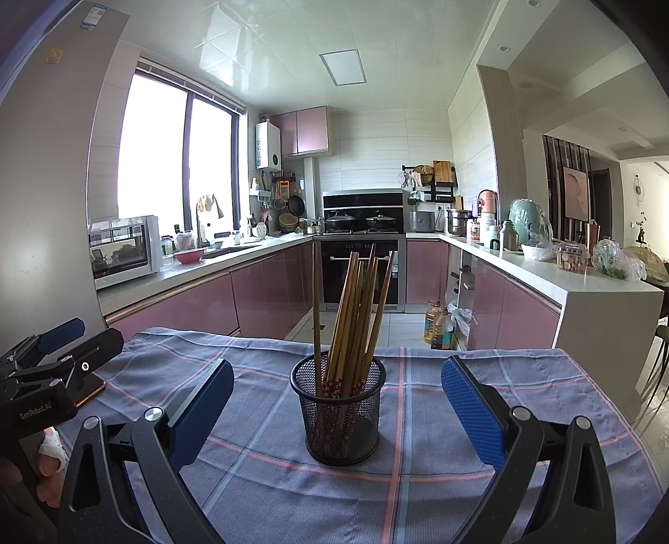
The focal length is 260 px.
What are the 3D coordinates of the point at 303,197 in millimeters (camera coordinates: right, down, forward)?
(-384, -1092, 2891)

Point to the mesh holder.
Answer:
[341, 419]

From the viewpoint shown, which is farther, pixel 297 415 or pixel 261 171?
pixel 261 171

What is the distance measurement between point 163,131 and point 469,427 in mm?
2091

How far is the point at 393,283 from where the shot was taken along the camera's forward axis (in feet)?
7.944

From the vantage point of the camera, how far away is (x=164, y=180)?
4.527 feet

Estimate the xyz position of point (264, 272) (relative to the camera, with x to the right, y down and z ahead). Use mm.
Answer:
(-452, -108, 1587)

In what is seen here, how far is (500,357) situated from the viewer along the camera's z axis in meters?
0.354

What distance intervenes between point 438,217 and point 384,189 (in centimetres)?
65.6

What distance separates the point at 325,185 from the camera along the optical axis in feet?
9.298

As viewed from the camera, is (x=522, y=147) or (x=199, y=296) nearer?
(x=199, y=296)

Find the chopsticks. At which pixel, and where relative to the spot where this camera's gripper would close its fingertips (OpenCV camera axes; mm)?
[356, 318], offset (20, -6, 137)

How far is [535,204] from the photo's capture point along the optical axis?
116.9 cm

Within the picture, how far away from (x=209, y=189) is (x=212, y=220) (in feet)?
1.790

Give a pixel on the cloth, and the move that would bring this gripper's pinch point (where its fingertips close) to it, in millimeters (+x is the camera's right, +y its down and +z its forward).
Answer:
[418, 494], offset (73, 146, 37)

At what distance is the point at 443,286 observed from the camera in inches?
88.61

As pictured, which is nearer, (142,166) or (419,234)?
(142,166)

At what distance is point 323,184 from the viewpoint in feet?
9.316

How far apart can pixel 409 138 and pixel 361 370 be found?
2973 millimetres

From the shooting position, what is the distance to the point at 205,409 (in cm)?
7.8
